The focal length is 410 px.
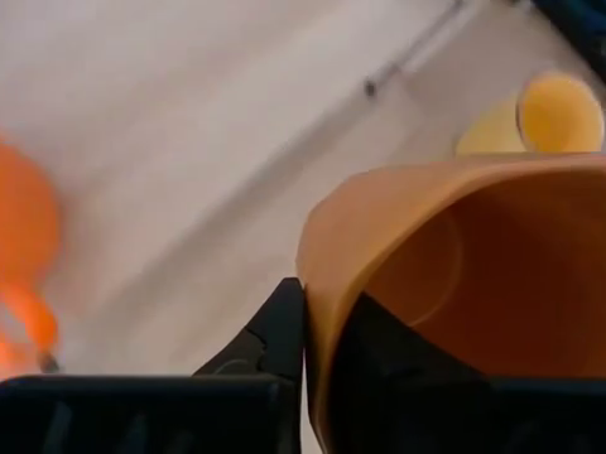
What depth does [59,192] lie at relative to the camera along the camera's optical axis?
0.349 meters

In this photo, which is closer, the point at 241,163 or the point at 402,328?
the point at 402,328

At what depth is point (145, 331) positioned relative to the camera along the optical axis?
0.353 meters

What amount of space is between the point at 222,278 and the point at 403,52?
31.4cm

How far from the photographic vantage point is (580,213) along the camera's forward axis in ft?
0.390

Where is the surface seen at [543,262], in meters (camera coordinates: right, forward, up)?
(0.078, 0.139, -0.012)

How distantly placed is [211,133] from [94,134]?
0.354 feet

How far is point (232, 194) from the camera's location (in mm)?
390

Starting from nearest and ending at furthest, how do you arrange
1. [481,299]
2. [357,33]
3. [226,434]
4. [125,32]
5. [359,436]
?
[226,434]
[359,436]
[481,299]
[125,32]
[357,33]

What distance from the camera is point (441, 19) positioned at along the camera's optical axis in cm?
47.9

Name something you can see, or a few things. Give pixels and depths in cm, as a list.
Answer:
- brown mug (495, 303): 15.4 cm

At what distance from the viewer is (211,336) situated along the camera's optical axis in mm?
367

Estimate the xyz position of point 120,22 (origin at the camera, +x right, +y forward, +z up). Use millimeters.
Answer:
(-177, 382, 199)

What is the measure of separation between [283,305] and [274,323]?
10 millimetres

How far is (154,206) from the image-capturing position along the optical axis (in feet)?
1.212

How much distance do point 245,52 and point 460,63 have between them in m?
0.244

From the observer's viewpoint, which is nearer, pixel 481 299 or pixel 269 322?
pixel 269 322

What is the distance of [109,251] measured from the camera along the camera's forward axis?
1.161 ft
